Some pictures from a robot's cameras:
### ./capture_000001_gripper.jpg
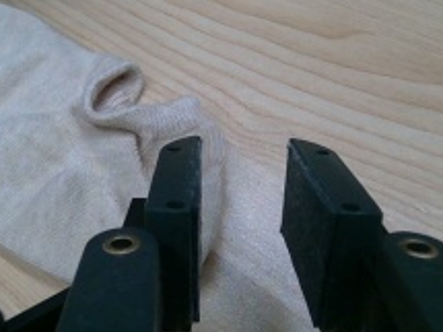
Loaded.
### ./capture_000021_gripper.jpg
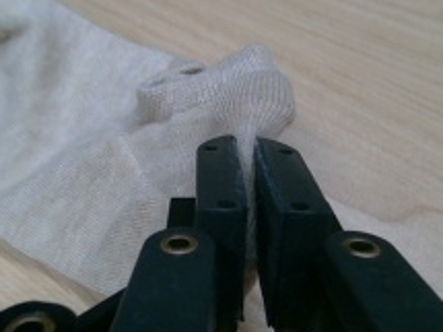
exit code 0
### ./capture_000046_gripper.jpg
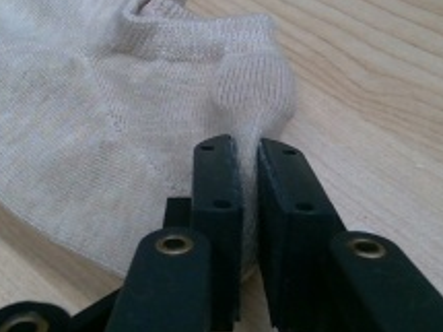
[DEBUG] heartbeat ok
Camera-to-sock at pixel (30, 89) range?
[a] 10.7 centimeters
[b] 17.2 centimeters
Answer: [a] 10.7 centimeters
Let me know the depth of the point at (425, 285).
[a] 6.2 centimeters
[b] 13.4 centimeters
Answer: [a] 6.2 centimeters
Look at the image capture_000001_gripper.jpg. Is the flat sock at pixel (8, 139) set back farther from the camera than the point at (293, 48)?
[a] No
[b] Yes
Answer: [a] No
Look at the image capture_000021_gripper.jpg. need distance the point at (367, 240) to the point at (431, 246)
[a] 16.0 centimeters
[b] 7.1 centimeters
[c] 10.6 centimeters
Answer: [b] 7.1 centimeters
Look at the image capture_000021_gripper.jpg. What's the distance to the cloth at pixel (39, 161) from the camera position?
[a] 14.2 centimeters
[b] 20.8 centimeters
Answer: [a] 14.2 centimeters
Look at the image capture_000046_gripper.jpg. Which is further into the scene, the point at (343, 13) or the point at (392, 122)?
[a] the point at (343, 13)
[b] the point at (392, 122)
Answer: [a] the point at (343, 13)
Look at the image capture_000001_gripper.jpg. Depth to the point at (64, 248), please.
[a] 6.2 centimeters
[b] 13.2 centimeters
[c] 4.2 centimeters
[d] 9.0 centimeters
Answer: [b] 13.2 centimeters
